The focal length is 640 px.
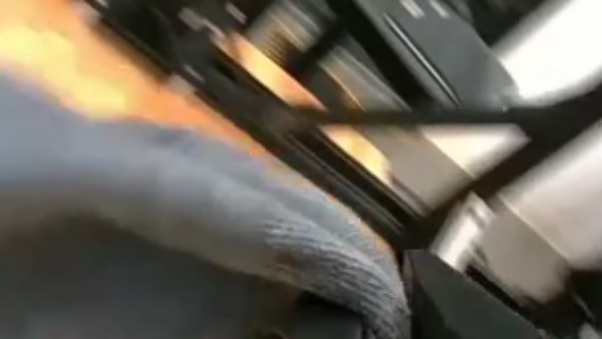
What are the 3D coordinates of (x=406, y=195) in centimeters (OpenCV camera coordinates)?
(13.4, 3.3, 81.4)

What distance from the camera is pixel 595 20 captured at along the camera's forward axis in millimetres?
3355

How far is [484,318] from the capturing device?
78 mm

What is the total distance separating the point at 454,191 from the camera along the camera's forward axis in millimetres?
711

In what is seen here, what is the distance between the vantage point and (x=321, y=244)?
8.4 cm

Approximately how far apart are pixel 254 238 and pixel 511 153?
627 millimetres

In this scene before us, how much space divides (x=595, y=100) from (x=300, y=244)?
0.607m

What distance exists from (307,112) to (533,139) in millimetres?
231

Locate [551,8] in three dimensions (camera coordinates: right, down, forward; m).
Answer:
(1.350, -0.865, 3.446)

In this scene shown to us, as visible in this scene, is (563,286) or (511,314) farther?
(563,286)

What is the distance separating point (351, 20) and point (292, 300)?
1.029 meters

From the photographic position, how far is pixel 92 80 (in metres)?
0.549

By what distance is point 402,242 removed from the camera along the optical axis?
0.750 m

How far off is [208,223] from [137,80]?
53.8 centimetres

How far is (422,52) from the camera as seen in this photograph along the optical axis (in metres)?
1.084

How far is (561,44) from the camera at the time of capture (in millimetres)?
3435

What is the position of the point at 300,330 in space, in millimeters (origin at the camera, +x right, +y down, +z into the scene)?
(0, 19, 74)

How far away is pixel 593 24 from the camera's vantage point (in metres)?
3.363
